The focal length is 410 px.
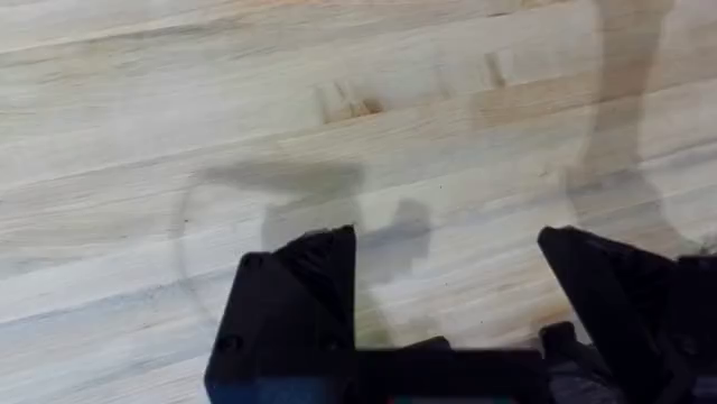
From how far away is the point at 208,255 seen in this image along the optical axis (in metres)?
0.467

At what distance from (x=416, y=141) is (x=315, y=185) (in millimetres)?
136

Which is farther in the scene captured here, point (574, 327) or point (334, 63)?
point (574, 327)

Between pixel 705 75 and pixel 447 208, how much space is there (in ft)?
1.375

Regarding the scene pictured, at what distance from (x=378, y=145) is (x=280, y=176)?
0.404 ft

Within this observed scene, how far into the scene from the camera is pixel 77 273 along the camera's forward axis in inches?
17.51

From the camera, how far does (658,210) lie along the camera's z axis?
0.563m

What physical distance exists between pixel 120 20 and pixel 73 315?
0.325 m

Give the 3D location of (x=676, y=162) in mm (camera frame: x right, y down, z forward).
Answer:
(445, -61, 566)

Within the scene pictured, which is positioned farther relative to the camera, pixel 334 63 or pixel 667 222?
pixel 667 222

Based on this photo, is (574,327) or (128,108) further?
(574,327)

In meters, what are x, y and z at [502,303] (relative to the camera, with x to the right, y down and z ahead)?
(0.191, 0.126, 0.530)

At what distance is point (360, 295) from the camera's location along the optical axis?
499 mm

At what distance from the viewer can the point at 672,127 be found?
563 millimetres

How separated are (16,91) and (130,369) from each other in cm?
32.2

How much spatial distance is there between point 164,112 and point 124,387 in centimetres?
31.0

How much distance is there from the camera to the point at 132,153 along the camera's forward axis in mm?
450

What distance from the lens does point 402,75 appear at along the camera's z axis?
19.60 inches

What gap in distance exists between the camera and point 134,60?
17.62 inches

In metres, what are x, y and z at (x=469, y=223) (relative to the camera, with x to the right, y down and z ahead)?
(0.146, 0.022, 0.518)

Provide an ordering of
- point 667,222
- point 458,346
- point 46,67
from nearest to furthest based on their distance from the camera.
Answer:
point 46,67, point 458,346, point 667,222

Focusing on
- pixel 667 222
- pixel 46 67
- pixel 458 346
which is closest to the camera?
pixel 46 67

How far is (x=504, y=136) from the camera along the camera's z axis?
52.2cm
